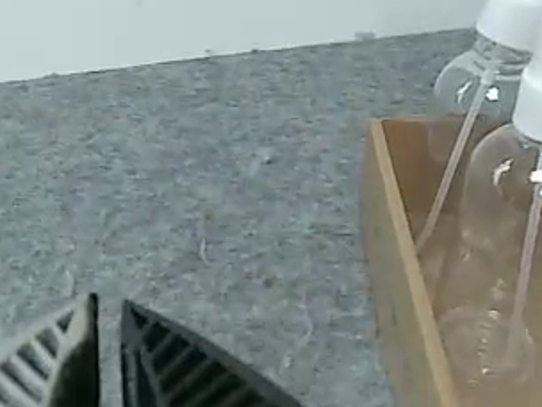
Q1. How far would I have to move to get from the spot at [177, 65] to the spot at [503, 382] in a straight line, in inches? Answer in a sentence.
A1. Measured point to point, the spot at [177, 65] and the spot at [503, 382] are 10.8 in apart.

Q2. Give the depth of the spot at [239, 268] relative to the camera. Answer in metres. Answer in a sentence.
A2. Seen from the camera, the spot at [239, 268] lies at a depth of 0.350 m.

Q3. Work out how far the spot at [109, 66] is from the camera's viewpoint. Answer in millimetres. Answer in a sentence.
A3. The spot at [109, 66] sits 481 mm from the camera.

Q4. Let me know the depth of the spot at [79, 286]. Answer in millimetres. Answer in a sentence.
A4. In camera coordinates, the spot at [79, 286] has a depth of 337 mm.

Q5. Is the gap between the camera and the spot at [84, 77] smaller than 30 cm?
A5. No

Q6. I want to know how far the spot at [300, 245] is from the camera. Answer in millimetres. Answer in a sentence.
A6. The spot at [300, 245] has a depth from the camera of 362 mm.

